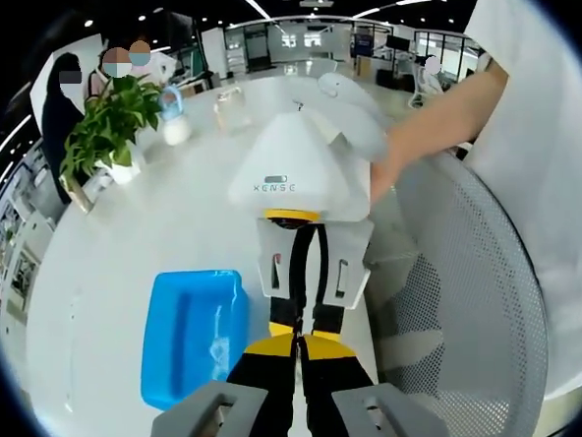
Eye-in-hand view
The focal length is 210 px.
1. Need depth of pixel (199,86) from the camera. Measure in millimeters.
1748 mm
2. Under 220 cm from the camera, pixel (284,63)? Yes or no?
No
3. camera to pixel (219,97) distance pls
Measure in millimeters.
484 mm
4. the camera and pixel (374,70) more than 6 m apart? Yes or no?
No
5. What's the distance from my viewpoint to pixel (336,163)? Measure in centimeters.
8.5 cm
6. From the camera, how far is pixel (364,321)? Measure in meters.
0.216 m
